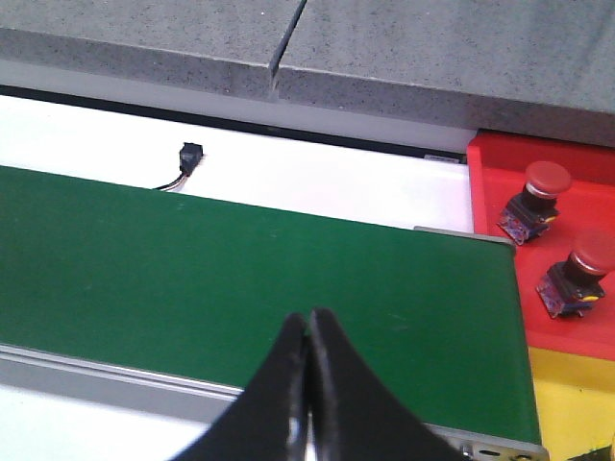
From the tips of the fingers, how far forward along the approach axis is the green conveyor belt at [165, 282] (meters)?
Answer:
0.194 m
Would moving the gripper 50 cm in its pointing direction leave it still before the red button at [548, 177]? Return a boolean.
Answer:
False
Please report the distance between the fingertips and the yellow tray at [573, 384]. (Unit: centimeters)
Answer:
32.6 cm
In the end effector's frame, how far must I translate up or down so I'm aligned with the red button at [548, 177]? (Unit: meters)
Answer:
Down 0.038 m
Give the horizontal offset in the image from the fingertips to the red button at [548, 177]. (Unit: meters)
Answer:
Right 0.202 m
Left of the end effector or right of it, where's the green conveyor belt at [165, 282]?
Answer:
Left
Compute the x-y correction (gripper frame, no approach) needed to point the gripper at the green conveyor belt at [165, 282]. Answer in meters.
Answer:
Left 0.101 m / down 0.086 m
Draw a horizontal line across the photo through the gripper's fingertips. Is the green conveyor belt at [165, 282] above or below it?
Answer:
Above
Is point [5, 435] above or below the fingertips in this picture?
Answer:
Below
